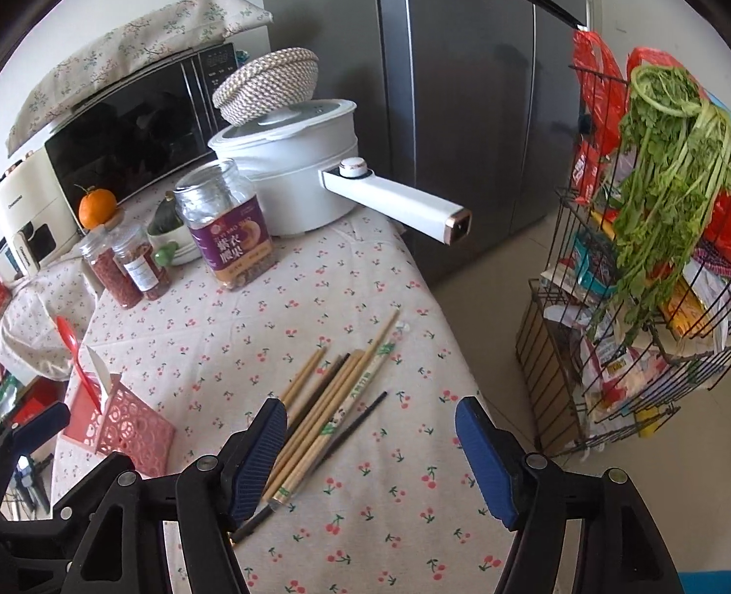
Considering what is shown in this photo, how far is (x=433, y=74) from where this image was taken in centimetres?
39.0

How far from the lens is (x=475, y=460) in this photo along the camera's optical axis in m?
0.084

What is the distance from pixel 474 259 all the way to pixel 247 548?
2.769 feet

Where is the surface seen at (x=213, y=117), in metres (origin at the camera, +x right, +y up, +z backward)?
(-0.315, 0.382, -0.490)

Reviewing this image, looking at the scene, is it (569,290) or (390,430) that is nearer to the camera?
(390,430)

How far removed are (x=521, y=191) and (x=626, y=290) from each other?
2.284ft

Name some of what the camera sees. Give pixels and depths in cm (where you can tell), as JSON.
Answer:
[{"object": "pink basket", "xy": [131, 429], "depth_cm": 19.0}, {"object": "long handle", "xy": [395, 201], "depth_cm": 31.5}, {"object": "red spoon", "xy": [70, 343]}, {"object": "nut jar", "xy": [227, 226], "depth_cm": 33.4}, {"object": "wire rack", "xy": [664, 275]}, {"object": "white spoon", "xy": [99, 367]}]

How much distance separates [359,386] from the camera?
26.9 centimetres

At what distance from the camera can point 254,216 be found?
1.177 feet

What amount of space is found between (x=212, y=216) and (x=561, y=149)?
3.386ft

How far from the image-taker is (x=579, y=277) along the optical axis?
0.306m

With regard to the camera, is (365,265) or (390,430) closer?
(390,430)

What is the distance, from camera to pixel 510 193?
72.2 cm

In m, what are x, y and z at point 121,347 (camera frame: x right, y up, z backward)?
(-0.370, -0.066, -0.340)

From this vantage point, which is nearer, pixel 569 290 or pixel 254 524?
pixel 254 524

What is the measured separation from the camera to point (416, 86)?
391 millimetres

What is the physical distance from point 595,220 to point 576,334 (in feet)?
0.553

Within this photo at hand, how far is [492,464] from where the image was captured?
0.072 metres
